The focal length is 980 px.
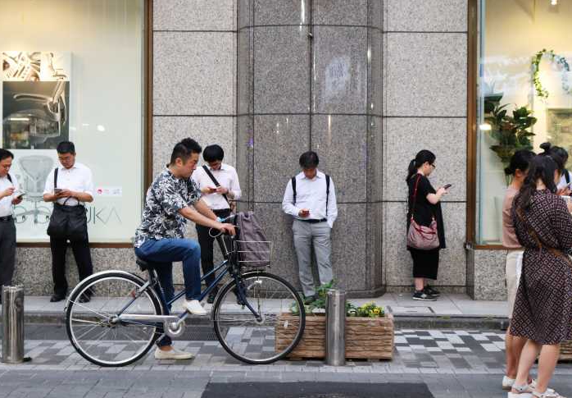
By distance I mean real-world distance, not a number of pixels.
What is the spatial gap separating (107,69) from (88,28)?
593 millimetres

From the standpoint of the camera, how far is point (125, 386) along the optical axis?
7.48 m

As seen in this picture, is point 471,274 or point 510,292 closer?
point 510,292

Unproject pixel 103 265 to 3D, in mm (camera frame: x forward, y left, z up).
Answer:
(12051, 2252, -820)

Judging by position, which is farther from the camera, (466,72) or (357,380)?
(466,72)

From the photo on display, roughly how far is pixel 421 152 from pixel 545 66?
2246 millimetres

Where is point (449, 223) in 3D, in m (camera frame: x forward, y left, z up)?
(12.16, -2.04, -0.31)

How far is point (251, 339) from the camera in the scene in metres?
8.86

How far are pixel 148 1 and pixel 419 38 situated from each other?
3.43 m

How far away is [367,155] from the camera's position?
11718 millimetres

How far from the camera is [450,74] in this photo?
39.9ft

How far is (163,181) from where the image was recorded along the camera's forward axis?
8156 millimetres

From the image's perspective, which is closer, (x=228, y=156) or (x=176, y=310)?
(x=176, y=310)

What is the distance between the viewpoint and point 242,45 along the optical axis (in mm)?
11968

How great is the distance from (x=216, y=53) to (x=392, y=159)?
2.54 metres

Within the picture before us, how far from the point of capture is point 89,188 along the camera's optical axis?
1143 cm

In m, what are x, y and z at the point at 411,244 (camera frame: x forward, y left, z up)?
(11.66, -1.50, -0.54)

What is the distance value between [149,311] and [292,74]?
4.35m

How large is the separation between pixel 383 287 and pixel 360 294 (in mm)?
525

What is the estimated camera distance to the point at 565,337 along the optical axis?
6793 millimetres

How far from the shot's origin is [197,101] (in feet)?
39.7
